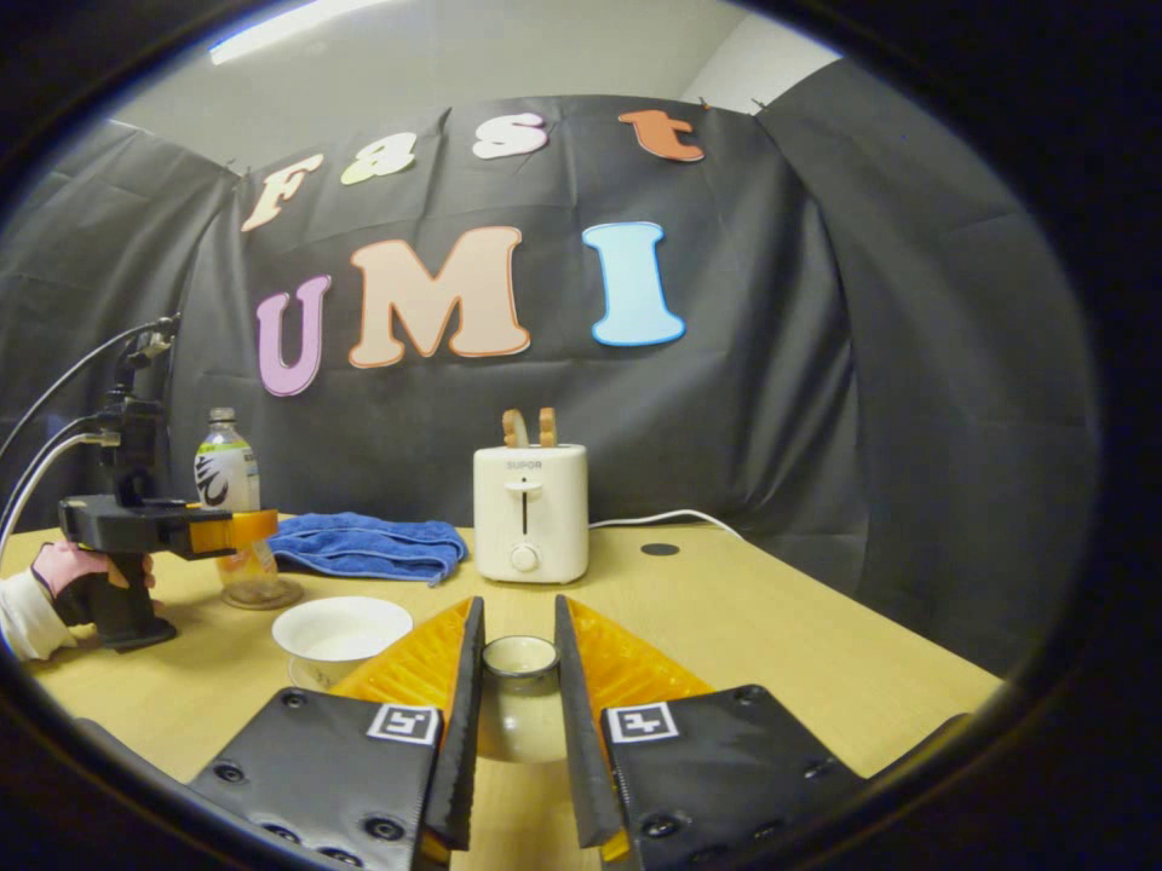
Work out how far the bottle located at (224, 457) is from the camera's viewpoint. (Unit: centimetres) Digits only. 27.9
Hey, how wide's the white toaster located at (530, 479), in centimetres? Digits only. 13.2
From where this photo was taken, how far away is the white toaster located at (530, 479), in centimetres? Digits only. 42.2
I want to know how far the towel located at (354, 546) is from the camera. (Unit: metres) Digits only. 0.468
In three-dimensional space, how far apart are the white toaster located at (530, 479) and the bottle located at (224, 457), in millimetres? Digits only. 318
